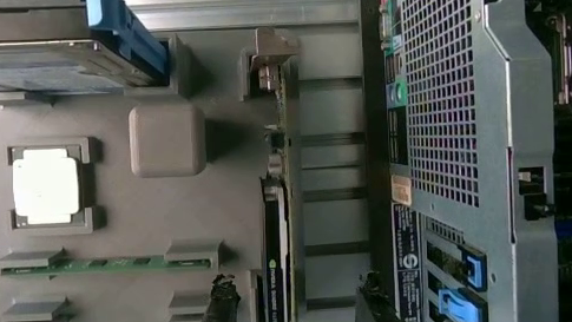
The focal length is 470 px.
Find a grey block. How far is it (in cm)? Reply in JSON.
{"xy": [168, 138], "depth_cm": 18.5}
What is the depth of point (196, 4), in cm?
32.6
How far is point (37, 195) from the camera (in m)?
0.303
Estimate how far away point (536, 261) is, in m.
0.168
